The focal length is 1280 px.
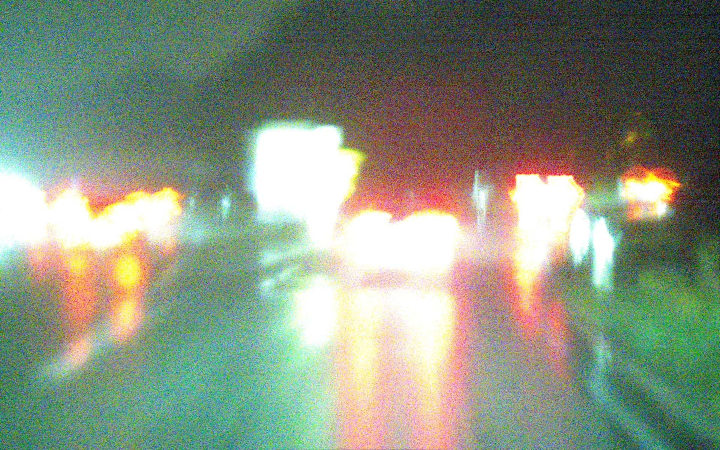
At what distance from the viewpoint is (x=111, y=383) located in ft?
32.5

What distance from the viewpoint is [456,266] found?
2103 centimetres

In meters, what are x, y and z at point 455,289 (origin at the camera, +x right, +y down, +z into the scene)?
(1.58, 1.11, 20.93)

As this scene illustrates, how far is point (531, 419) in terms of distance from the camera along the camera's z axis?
858 centimetres

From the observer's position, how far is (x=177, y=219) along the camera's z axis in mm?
58689

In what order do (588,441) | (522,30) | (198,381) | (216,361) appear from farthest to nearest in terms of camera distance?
(522,30), (216,361), (198,381), (588,441)

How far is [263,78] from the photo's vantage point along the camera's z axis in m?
41.9

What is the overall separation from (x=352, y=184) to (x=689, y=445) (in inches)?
1358

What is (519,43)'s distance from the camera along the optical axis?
68649 millimetres

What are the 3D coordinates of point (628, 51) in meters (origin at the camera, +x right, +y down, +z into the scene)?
(8.08, -5.00, 38.29)

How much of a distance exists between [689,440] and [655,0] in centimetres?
1331

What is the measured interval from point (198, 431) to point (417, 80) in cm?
3425

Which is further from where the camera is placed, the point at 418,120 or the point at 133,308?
the point at 418,120

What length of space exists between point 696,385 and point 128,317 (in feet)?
24.6

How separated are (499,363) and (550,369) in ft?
1.92

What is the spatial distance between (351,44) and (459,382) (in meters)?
32.2

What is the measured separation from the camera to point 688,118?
3822 centimetres

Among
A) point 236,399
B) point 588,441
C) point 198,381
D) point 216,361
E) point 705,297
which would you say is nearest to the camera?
point 588,441

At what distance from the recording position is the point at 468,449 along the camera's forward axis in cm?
761

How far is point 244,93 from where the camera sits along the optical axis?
4176cm

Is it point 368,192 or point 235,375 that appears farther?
point 368,192

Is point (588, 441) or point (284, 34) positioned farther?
point (284, 34)

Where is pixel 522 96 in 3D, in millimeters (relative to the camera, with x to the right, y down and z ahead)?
(9267, -6939, 72171)
